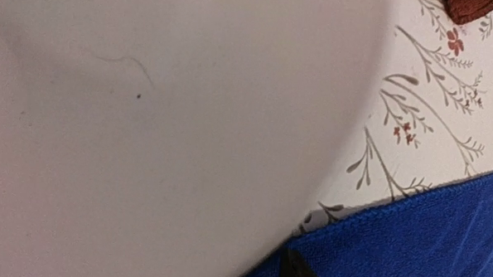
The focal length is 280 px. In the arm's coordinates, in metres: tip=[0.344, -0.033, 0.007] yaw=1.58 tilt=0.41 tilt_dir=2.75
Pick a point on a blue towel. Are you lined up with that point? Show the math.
Blue towel: at (418, 258)
Spot straight below the gripper: (234, 256)
Error right in the picture: about 0.099 m
Error up in the picture: about -0.024 m
Picture right, in the arm's axes = (cos(yaw), sin(yaw)) = (cos(1.58), sin(1.58)) = (-0.009, 1.000)
Picture up, in the arm's axes = (-sin(yaw), cos(yaw)) = (-1.000, -0.009)
Move = error right * picture right + error up * picture up = 0.099 * (-0.009, 1.000) + (-0.024) * (-1.000, -0.009) = (0.023, 0.099) m
Goal = tip + move = (0.344, -0.033) + (0.023, 0.099) = (0.367, 0.066) m
Length of the move = sqrt(0.023^2 + 0.099^2) = 0.102 m
Lined up (within 0.02 m)? 0.102 >= 0.02, so no
